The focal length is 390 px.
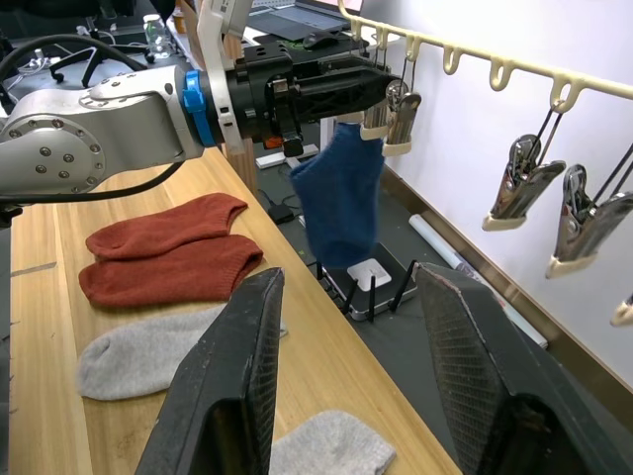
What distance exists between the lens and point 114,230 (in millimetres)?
467

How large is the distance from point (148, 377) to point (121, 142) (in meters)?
0.205

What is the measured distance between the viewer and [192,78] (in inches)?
10.16

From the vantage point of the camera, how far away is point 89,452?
0.295 meters

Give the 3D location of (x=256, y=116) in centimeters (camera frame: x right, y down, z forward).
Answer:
(-4.2, -8.3, 26.6)

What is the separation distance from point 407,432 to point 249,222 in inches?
12.15

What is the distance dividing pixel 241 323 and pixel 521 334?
51mm

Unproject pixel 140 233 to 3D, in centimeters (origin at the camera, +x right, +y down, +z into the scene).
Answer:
(-21.1, -0.4, 45.7)

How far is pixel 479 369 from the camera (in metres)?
0.066

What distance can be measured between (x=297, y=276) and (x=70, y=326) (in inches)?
9.33

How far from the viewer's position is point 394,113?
0.284m

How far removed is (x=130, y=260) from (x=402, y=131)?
1.076 ft

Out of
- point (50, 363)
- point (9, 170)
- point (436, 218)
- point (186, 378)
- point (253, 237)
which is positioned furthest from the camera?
point (436, 218)

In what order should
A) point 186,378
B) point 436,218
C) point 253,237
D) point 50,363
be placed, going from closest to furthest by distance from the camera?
point 186,378 < point 50,363 < point 253,237 < point 436,218

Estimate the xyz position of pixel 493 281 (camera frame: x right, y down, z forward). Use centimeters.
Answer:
(58.7, 15.2, 128.4)

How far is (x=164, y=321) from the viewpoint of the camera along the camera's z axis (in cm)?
37.4

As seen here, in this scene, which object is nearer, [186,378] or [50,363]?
[186,378]

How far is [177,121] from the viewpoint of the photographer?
0.837ft

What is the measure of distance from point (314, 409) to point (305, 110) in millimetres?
244

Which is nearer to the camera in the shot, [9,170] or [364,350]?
[9,170]

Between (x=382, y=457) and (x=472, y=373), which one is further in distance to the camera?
(x=382, y=457)

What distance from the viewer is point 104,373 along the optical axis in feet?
1.091

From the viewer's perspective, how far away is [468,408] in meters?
0.071
